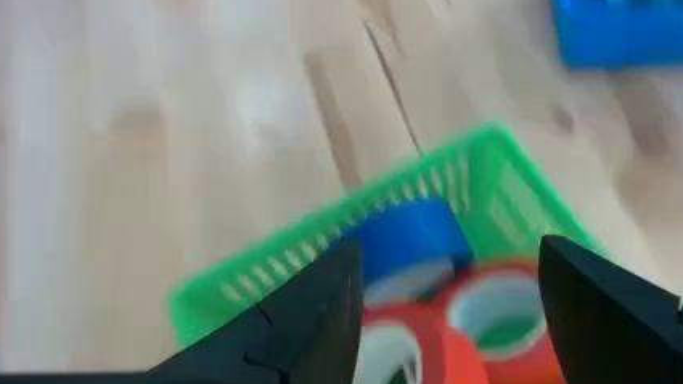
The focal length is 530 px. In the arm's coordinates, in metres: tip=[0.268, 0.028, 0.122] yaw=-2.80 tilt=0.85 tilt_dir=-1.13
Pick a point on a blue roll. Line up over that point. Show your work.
Blue roll: pixel (408, 240)
Going straight down, the gripper lands at: (469, 339)
Offset right in the image ≈ -0.022 m
Offset up in the image ≈ 0.037 m
Image right, in the arm's axes = (cos(yaw), sin(yaw)) = (cos(-2.80), sin(-2.80)) = (-0.942, -0.335)
Image up, in the arm's axes = (-sin(yaw), cos(yaw)) = (0.335, -0.942)
Move = offset right × image right + offset up × image up = -0.022 × (-0.942, -0.335) + 0.037 × (0.335, -0.942) = (0.033, -0.027) m
Goal = tip + move = (0.268, 0.028) + (0.033, -0.027) = (0.301, 0.001) m
Distance to move = √(0.033² + (-0.027)²) = 0.043 m
Already lined up (within 0.02 m)? 0.043 ≥ 0.02, so no
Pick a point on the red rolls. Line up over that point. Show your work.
Red rolls: pixel (400, 371)
Going straight down, the gripper lands at: (469, 339)
Offset right in the image ≈ -0.025 m
Offset up in the image ≈ -0.008 m
Image right, in the arm's axes = (cos(yaw), sin(yaw)) = (cos(-2.80), sin(-2.80)) = (-0.942, -0.335)
Image up, in the arm's axes = (-sin(yaw), cos(yaw)) = (0.335, -0.942)
Move = offset right × image right + offset up × image up = -0.025 × (-0.942, -0.335) + (-0.008) × (0.335, -0.942) = (0.021, 0.016) m
Goal = tip + move = (0.268, 0.028) + (0.021, 0.016) = (0.289, 0.044) m
Distance to move = √(0.021² + 0.016²) = 0.026 m
Already lined up (within 0.02 m)? 0.026 ≥ 0.02, so no
